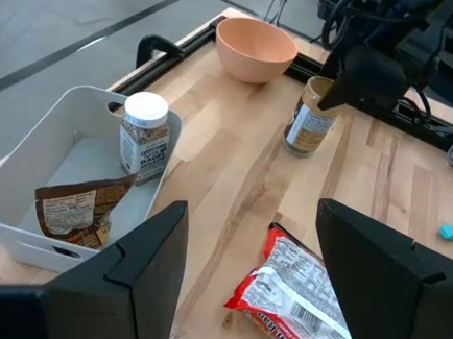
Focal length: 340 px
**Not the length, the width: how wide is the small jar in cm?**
approx. 5.3 cm

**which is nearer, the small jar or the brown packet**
the brown packet

